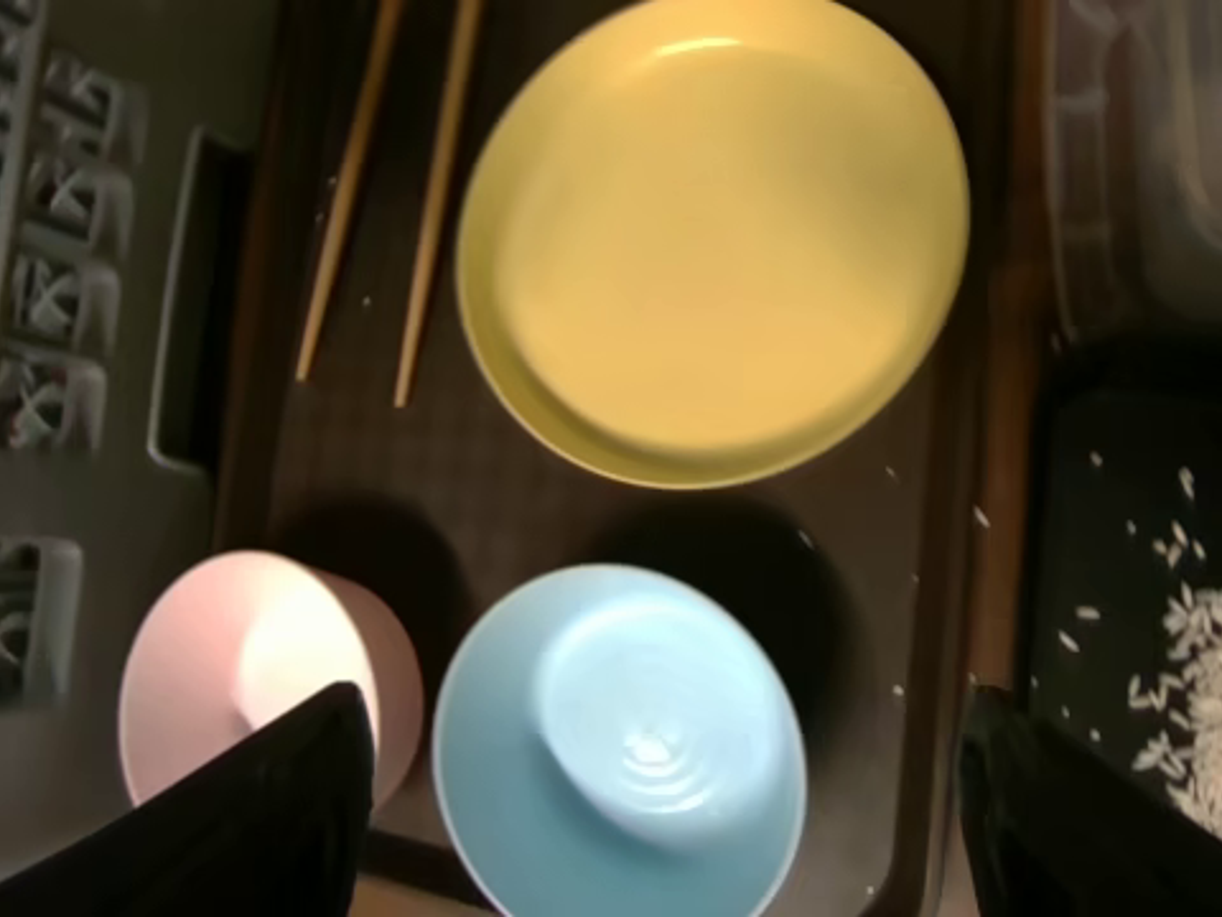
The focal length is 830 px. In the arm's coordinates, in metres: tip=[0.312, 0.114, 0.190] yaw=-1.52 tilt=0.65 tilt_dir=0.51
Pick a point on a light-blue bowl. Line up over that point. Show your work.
Light-blue bowl: pixel (619, 742)
Spot straight below the gripper: (844, 639)
Gap right in the image ≈ -0.079 m
Gap up in the image ≈ -0.039 m
Image right, in the arm's axes = (cos(yaw), sin(yaw)) = (cos(-1.52), sin(-1.52)) = (0.051, -0.999)
Image up, in the arm's axes = (-sin(yaw), cos(yaw)) = (0.999, 0.051)
Move = gap right · image right + gap up · image up = -0.079 · (0.051, -0.999) + (-0.039) · (0.999, 0.051) = (-0.043, 0.077) m
Goal = tip + move = (0.312, 0.114) + (-0.043, 0.077) = (0.269, 0.191) m
Distance to move = √((-0.043)² + 0.077²) = 0.088 m
Lined up before the move (within 0.02 m)? 0.088 ≥ 0.02, so no
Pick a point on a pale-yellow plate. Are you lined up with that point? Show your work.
Pale-yellow plate: pixel (716, 225)
Spot straight below the gripper: (844, 639)
Gap right in the image ≈ -0.042 m
Gap up in the image ≈ 0.150 m
Image right, in the arm's axes = (cos(yaw), sin(yaw)) = (cos(-1.52), sin(-1.52)) = (0.051, -0.999)
Image up, in the arm's axes = (-sin(yaw), cos(yaw)) = (0.999, 0.051)
Move = gap right · image right + gap up · image up = -0.042 · (0.051, -0.999) + 0.150 · (0.999, 0.051) = (0.148, 0.050) m
Goal = tip + move = (0.312, 0.114) + (0.148, 0.050) = (0.460, 0.164) m
Distance to move = √(0.148² + 0.050²) = 0.156 m
Lined up (within 0.02 m)? 0.156 ≥ 0.02, so no
